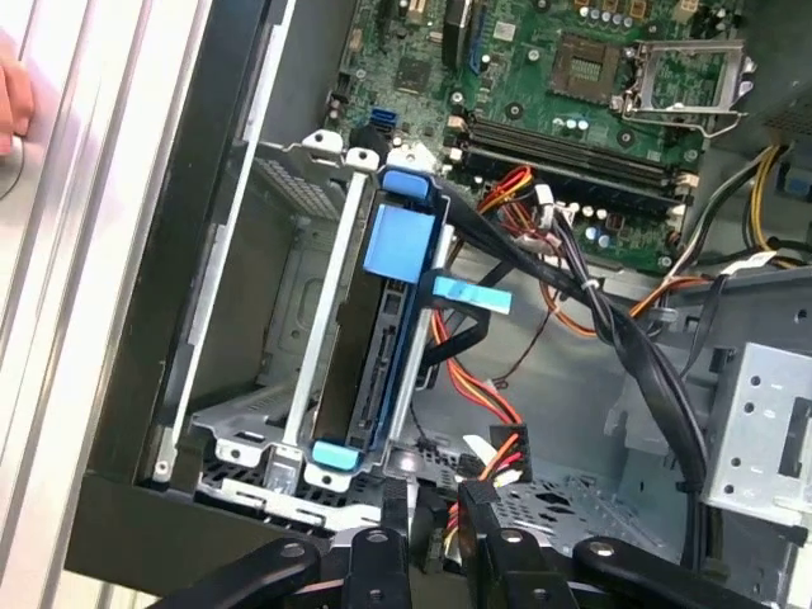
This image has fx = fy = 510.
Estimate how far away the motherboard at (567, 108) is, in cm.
33.4
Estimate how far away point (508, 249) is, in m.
0.27
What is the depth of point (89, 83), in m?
0.36
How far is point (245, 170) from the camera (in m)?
0.18
